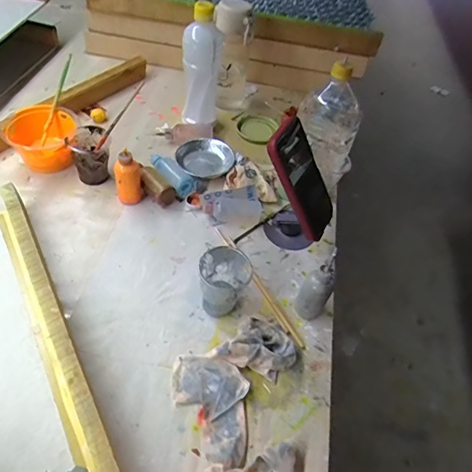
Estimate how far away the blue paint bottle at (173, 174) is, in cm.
68.0
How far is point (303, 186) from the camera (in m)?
0.570
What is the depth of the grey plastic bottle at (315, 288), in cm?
51.9
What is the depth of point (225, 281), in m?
0.502
